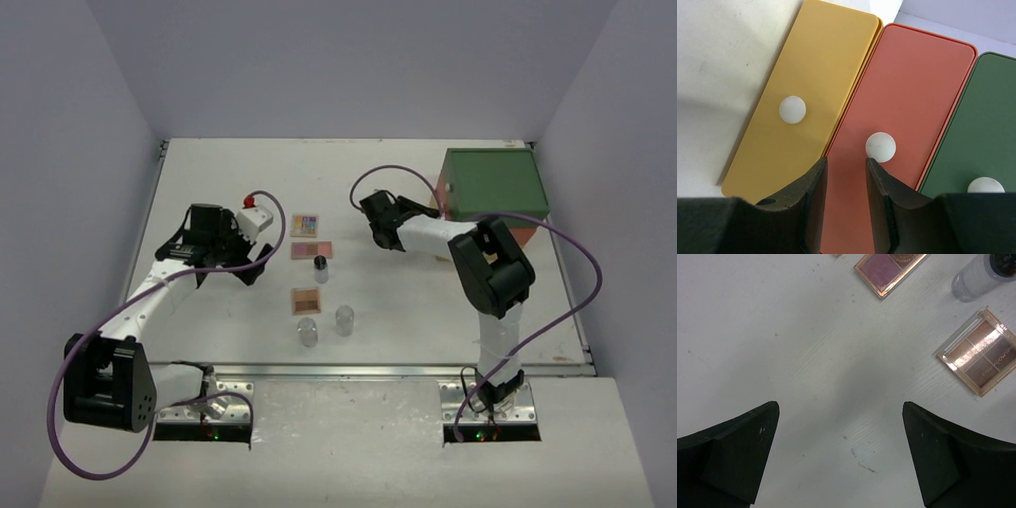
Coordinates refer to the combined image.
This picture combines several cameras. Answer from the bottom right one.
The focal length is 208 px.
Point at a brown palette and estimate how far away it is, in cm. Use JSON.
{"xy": [981, 352], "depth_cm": 22.0}
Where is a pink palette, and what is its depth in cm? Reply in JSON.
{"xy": [889, 267], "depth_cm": 22.1}
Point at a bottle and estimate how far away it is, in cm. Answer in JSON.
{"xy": [981, 278], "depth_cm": 16.6}
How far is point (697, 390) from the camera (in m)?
0.278
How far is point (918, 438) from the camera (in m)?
0.119
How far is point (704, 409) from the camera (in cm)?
28.0
